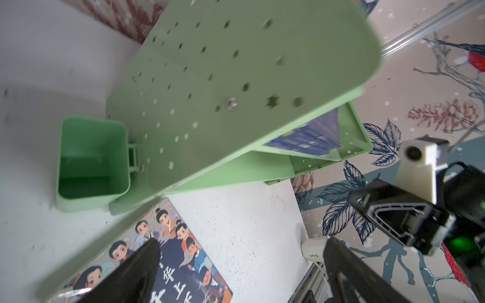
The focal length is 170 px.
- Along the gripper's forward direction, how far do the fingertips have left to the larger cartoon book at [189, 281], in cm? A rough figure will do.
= 11
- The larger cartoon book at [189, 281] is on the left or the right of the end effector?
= left
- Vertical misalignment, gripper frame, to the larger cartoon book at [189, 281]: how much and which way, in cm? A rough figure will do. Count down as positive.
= 24
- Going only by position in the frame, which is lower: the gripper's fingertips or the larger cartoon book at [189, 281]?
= the larger cartoon book at [189, 281]
